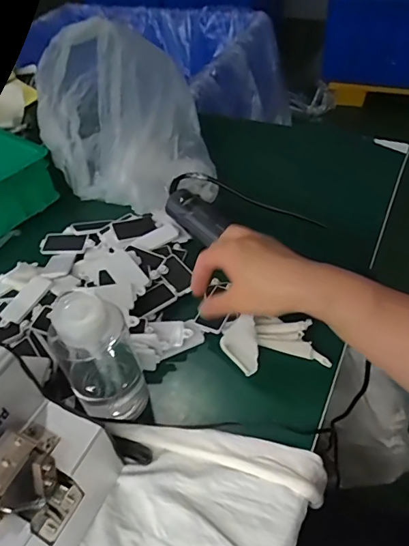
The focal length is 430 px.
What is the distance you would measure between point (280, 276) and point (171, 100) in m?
0.350

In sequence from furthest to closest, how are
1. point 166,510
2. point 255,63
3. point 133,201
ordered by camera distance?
1. point 255,63
2. point 133,201
3. point 166,510

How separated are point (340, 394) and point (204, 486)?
0.573 metres

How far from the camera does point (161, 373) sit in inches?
17.43

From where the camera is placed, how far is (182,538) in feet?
1.081

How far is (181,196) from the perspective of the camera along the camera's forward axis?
0.565 m

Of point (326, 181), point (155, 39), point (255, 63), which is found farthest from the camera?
point (155, 39)

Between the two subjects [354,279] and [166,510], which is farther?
[354,279]

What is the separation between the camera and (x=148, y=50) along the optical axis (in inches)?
21.75

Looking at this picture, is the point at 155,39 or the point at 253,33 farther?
the point at 155,39

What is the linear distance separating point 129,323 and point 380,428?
62.4cm

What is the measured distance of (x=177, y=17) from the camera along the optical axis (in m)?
1.214

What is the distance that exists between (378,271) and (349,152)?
15.81 inches

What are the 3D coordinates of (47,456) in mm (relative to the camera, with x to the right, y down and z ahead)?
(-108, 126, 298)

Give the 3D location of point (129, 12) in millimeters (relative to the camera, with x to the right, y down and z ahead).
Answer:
(-215, -748, 1250)

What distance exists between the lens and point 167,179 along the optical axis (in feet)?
1.998

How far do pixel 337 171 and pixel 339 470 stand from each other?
610 mm

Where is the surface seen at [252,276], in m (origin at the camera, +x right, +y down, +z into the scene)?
(0.042, 0.003, 0.376)

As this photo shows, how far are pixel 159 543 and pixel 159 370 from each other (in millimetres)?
155

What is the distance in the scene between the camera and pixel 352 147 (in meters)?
0.717

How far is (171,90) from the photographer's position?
59.3 centimetres

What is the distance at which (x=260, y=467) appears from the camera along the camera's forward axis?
36.0 centimetres

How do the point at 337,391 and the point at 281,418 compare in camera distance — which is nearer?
the point at 281,418
